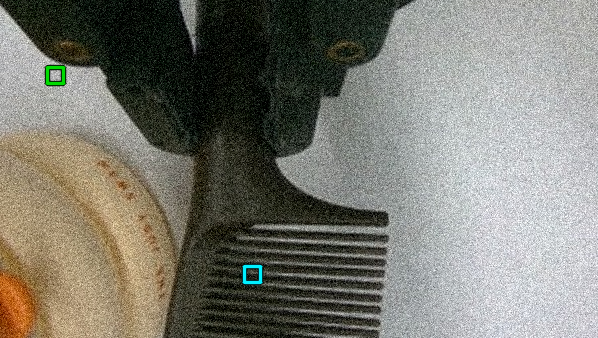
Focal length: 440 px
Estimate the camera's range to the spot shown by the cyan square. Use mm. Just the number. 86
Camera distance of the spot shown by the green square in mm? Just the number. 166
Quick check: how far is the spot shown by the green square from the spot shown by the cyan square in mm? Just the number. 132
